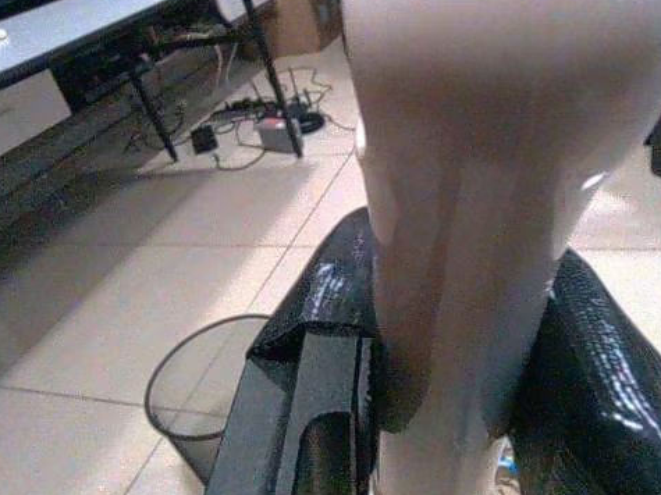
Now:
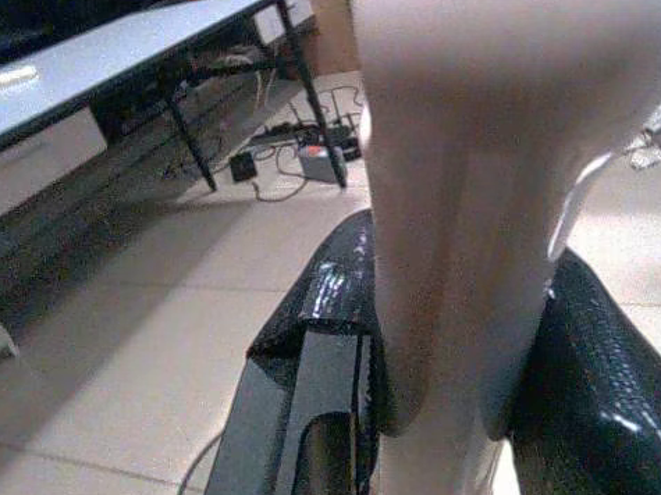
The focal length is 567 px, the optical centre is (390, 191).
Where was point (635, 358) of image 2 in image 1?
on the gripper
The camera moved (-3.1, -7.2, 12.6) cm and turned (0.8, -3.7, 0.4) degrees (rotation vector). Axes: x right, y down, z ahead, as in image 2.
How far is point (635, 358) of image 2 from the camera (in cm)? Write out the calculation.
Match in image 1: it moves with the camera, so can't triangulate
Depth ≈ 5.9 cm
